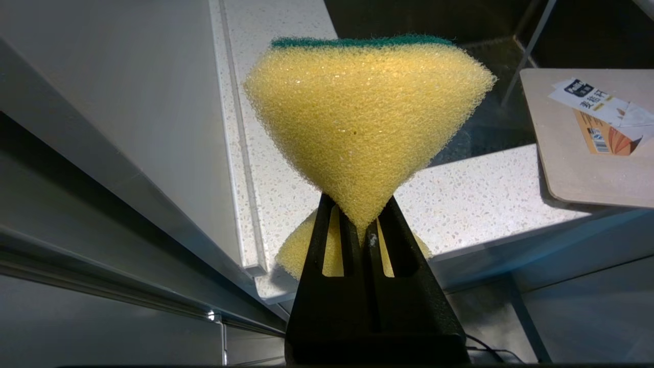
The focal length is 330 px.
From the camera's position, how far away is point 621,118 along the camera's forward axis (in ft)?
1.326

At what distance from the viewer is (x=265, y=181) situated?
376mm

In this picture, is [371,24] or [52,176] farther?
[371,24]

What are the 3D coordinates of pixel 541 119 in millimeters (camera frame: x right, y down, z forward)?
(268, -86, 410)

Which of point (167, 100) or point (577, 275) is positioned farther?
point (577, 275)

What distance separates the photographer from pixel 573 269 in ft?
2.667

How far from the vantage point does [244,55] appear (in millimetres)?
453

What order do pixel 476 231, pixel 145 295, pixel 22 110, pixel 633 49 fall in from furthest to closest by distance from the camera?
pixel 633 49 → pixel 476 231 → pixel 145 295 → pixel 22 110

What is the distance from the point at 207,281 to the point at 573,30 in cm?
79.5

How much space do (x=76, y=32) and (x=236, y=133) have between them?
0.246m

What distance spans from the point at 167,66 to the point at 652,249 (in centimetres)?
84.9

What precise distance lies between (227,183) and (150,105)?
0.488 ft

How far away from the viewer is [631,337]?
2.332 ft

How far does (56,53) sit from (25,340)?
0.106m

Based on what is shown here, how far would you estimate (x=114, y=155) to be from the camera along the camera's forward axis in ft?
0.401

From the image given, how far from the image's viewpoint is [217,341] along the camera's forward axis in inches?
13.20

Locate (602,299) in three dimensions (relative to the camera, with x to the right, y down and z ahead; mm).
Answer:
(635, 257, 756)

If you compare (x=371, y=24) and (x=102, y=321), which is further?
(x=371, y=24)

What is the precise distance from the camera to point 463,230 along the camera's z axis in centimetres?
35.0

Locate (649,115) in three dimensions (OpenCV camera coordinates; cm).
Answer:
(39.6, -8.9, 40.4)

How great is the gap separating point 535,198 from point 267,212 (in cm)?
29.7

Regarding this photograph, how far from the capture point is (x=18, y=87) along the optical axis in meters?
0.090

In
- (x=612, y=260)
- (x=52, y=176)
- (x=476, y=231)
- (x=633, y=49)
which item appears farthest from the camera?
(x=612, y=260)
